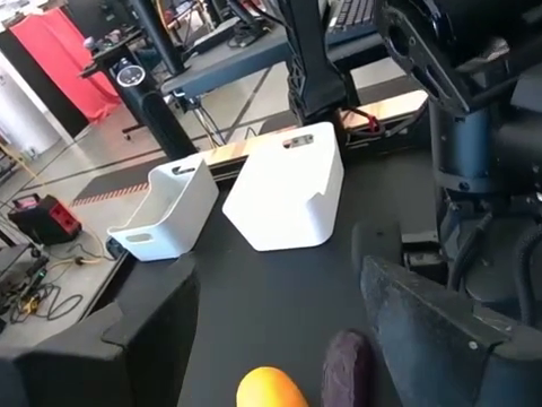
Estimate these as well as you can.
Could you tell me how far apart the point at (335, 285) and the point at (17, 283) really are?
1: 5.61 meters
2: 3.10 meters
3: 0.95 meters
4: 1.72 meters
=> 2
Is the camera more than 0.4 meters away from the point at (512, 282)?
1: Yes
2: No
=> 2
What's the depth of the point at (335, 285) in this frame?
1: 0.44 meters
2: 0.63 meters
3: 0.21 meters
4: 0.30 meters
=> 1
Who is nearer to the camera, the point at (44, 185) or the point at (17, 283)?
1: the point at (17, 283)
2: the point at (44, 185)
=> 1
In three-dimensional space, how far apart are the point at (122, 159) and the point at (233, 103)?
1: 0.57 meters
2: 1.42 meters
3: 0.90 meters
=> 2
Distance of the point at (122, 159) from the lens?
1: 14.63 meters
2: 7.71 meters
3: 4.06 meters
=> 3
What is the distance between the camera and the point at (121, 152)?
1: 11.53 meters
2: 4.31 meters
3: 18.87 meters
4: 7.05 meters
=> 2
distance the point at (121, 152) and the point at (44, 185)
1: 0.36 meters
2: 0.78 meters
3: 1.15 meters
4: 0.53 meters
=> 3
